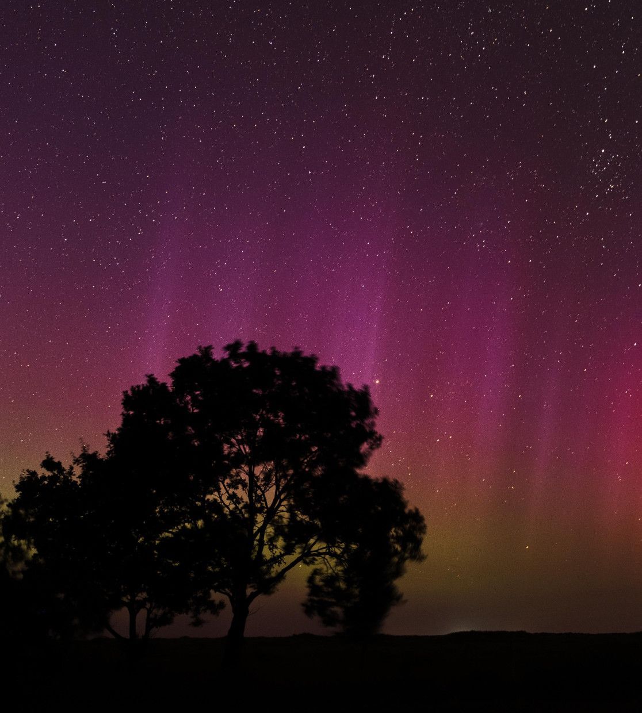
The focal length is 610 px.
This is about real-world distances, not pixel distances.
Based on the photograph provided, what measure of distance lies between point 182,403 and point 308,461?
17.5ft

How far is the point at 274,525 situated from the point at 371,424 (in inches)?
215

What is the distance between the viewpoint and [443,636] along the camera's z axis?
44469 millimetres

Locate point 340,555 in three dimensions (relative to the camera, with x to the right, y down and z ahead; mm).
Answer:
(783, 7862, 24250)

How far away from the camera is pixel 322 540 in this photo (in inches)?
931

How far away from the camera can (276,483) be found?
2392 centimetres

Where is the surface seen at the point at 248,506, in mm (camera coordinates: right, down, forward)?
(-2794, 5822, 23797)

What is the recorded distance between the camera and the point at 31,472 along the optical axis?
24.2m

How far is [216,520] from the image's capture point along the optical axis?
23062 millimetres

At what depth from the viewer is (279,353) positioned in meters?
24.6

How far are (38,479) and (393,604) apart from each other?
588 inches

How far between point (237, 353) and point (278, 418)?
10.3 ft

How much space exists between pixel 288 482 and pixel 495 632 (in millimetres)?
29537

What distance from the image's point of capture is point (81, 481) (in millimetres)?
24156

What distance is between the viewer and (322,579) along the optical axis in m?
24.3

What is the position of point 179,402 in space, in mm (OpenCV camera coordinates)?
(-5499, 1774, 23844)

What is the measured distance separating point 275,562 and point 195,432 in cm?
590

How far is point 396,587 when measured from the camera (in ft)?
81.0
